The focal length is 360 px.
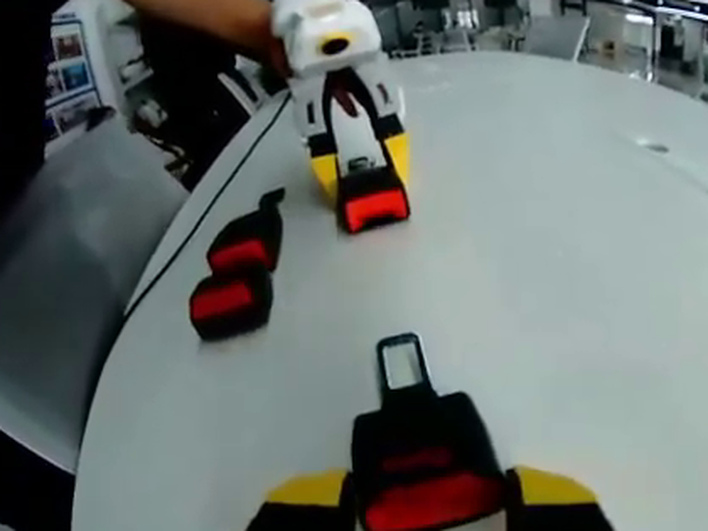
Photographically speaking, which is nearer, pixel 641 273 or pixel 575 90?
pixel 641 273

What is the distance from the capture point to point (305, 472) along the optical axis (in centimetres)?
13.2

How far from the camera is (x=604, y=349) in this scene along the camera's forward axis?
137 millimetres

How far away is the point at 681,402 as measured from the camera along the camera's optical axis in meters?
0.100

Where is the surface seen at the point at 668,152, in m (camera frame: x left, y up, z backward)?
(-0.368, 0.160, -0.295)

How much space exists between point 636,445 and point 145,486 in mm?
241

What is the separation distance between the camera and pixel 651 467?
0.086 m

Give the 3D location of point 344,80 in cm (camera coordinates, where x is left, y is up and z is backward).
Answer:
(1.5, 17.1, -29.9)

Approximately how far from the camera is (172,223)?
43.0cm

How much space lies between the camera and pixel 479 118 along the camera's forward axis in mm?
452

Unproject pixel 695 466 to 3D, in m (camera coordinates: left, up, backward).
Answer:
(-0.136, -0.078, -0.076)

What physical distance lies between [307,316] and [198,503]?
0.403ft

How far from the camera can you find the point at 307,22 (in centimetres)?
21.9

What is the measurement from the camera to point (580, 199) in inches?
9.46

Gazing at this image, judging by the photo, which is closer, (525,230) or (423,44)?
(525,230)

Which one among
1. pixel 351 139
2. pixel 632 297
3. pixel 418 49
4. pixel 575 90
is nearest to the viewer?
pixel 632 297

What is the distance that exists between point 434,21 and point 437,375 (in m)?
6.544

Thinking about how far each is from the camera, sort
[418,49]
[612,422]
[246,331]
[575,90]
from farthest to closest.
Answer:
[418,49] > [575,90] > [246,331] > [612,422]

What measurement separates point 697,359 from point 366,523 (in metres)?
0.173

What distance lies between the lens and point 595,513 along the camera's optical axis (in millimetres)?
55

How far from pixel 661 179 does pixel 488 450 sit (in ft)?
1.083
